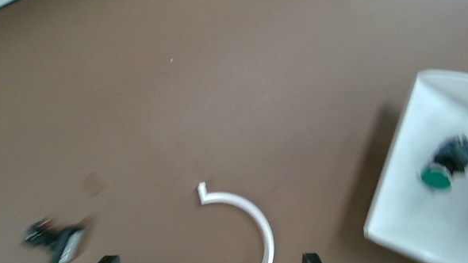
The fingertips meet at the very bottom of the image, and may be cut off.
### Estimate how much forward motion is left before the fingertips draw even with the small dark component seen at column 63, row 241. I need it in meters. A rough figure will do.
Something like 0.21 m.

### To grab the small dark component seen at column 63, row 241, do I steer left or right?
The answer is left.

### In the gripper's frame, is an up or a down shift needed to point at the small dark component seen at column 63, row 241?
It's down in the gripper's frame.

